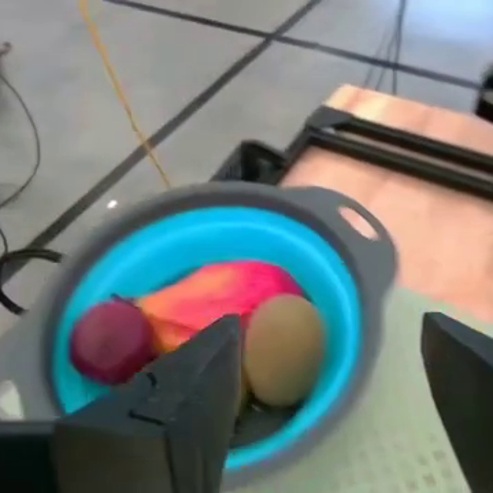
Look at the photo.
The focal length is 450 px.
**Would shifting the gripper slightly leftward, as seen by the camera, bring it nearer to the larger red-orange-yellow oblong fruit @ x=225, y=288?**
yes

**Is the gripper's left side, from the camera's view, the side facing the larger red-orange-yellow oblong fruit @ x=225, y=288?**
yes

